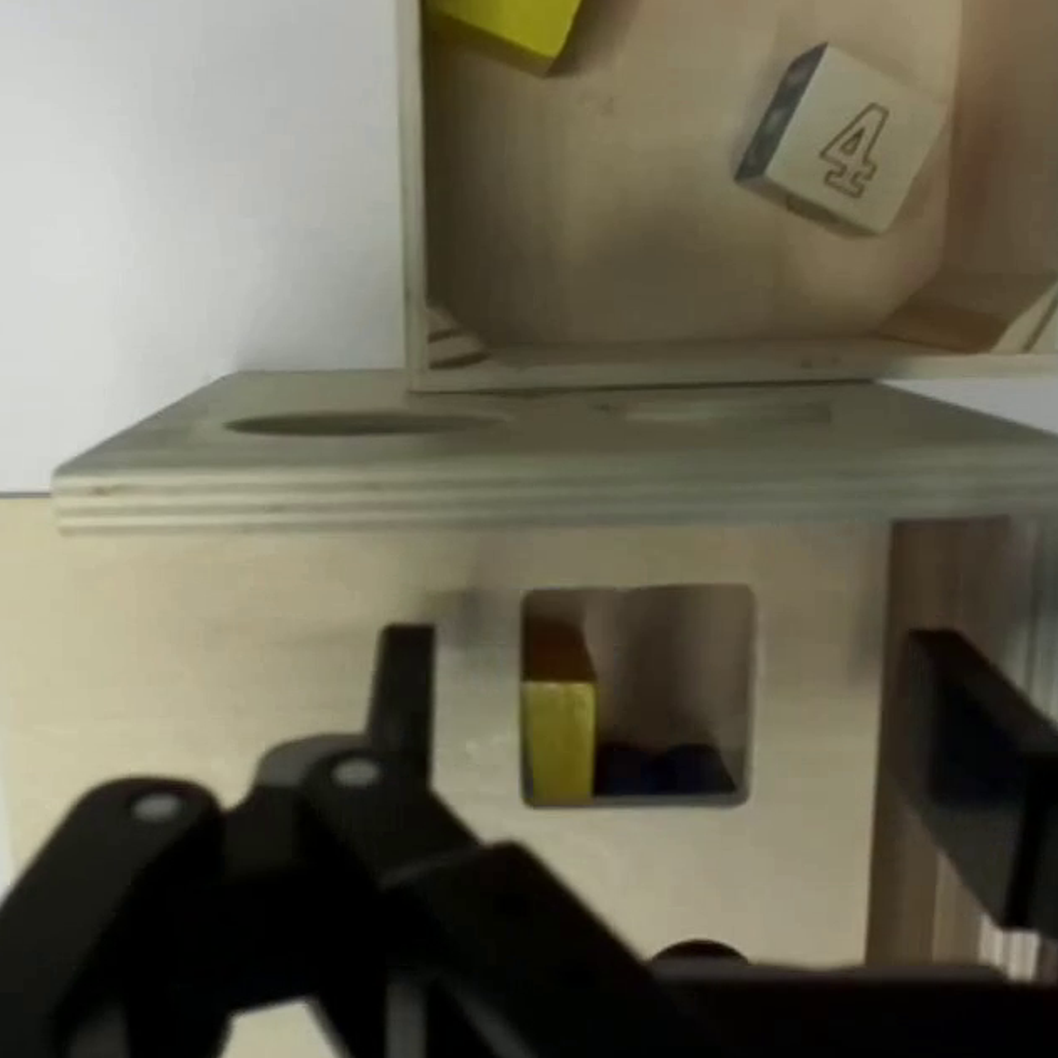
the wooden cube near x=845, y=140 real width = 3.7 centimeters
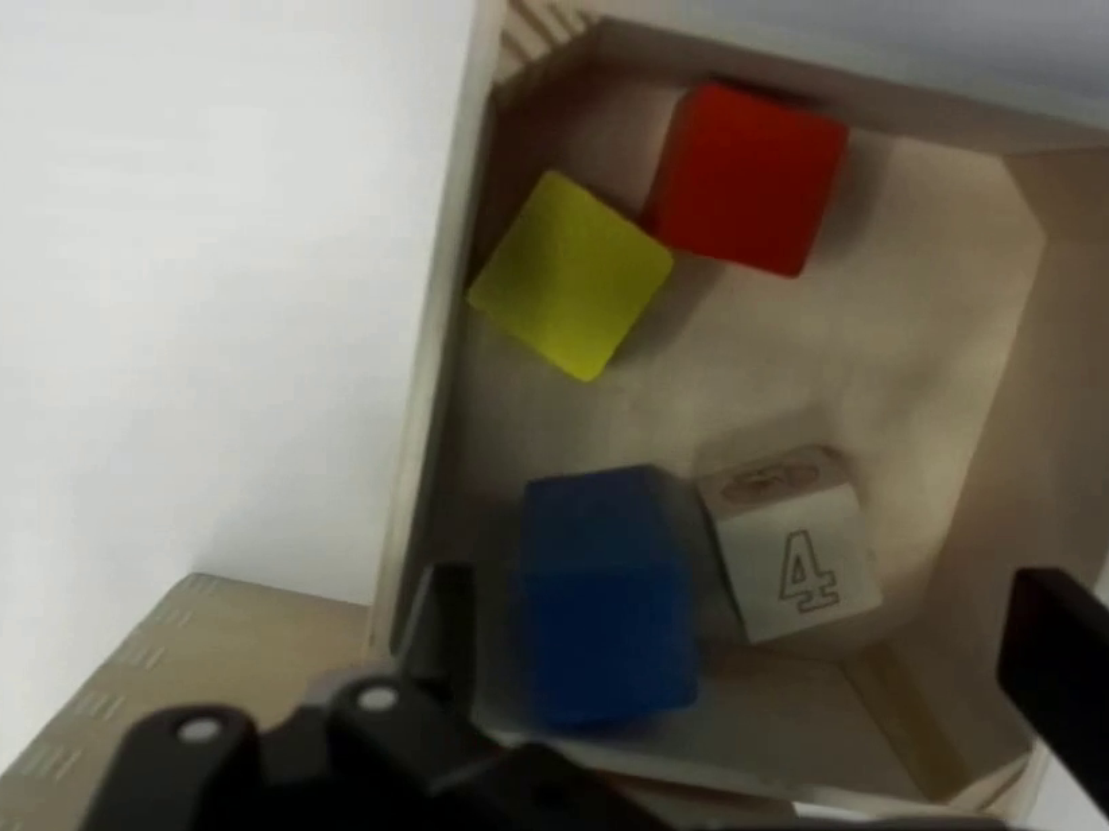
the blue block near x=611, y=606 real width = 3.5 centimeters
